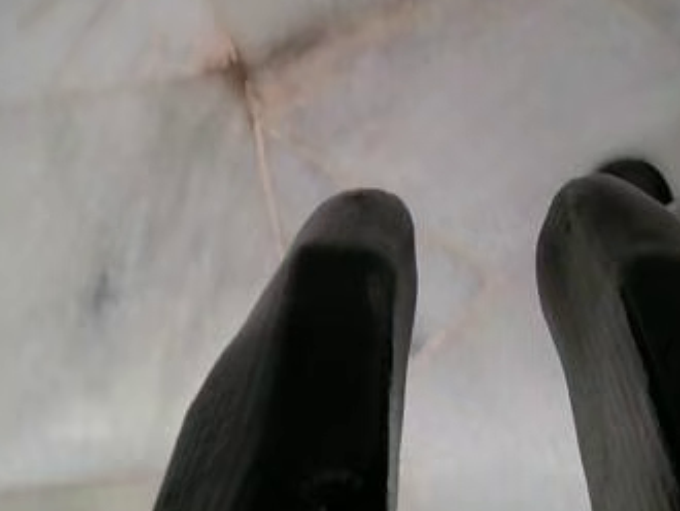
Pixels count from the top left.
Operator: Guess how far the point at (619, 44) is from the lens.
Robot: About 617 millimetres
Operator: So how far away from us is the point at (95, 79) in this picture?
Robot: About 721 millimetres
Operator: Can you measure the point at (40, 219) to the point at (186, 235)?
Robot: About 135 millimetres
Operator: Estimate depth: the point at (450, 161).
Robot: About 661 millimetres
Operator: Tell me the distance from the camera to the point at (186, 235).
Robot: About 725 millimetres
